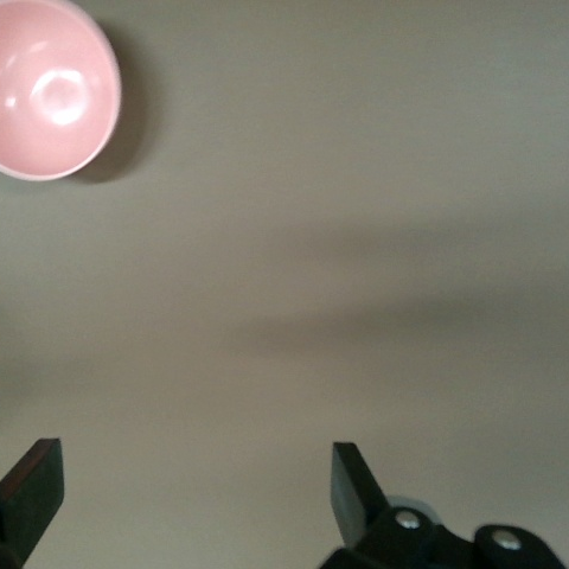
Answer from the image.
### How far does the pink bowl seen at x=32, y=77 sit to either side of the jaws? Round it.
6 inches left

### Teleop check — nudging the hand 20 inches forward, would it still be short of the pink bowl seen at x=32, y=77? True or false?
false

### In the wrist camera, up or down from the end effector centerline, how far is the pink bowl seen at x=32, y=77? Round it.
8 inches up

